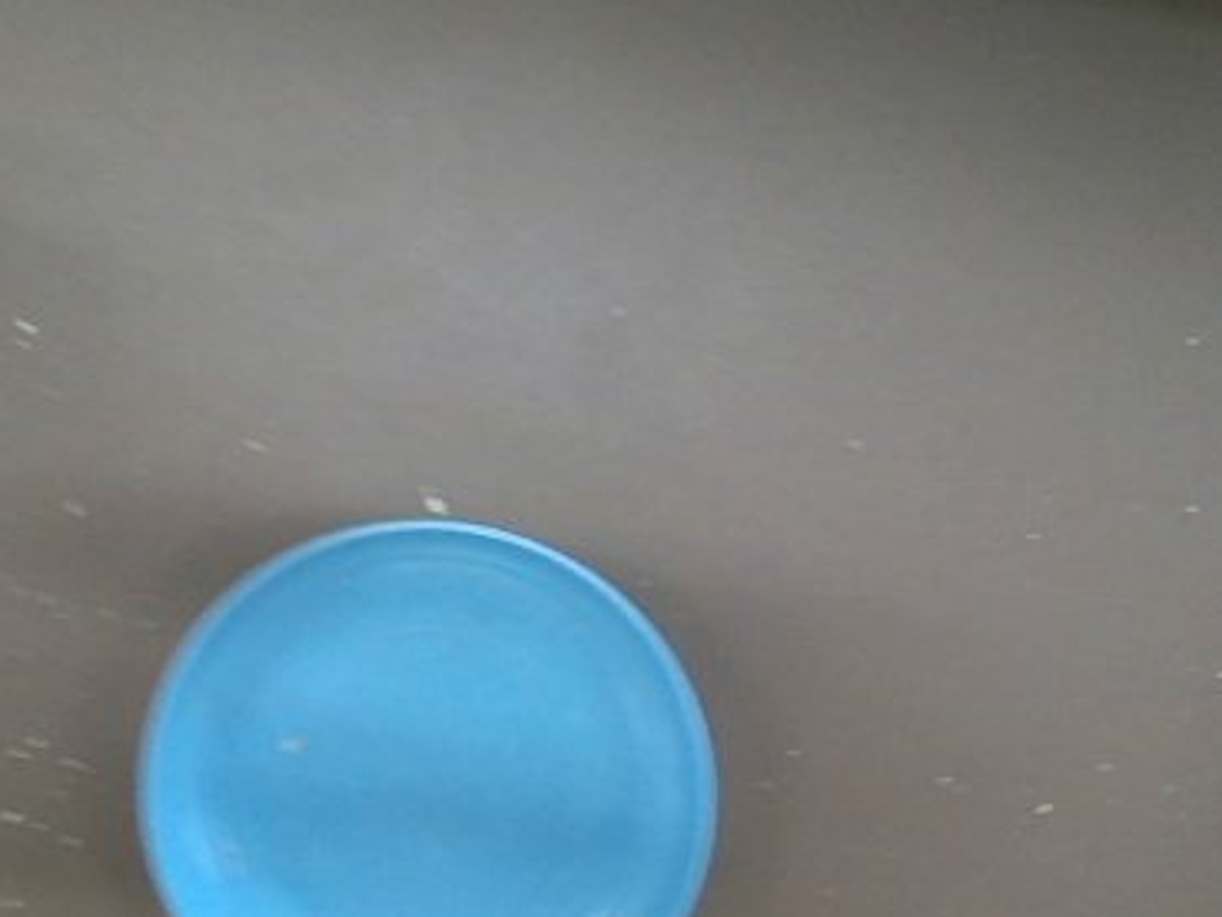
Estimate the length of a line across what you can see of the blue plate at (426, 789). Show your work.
Real size ≈ 20.0 cm
Opposite edges: (141, 794), (715, 794)
Size in pixels = 715 - 141 = 574 px
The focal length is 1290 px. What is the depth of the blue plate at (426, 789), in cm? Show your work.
Distance = focal length × real size / size in pixels = 1290 × 20.0 / 574 = 44.9 cm
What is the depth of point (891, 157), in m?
0.442
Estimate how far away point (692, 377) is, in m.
0.453
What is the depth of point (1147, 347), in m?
0.453
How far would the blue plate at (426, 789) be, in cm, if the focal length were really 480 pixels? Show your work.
Distance = focal length × real size / size in pixels = 480 × 20.0 / 574 = 16.7 cm
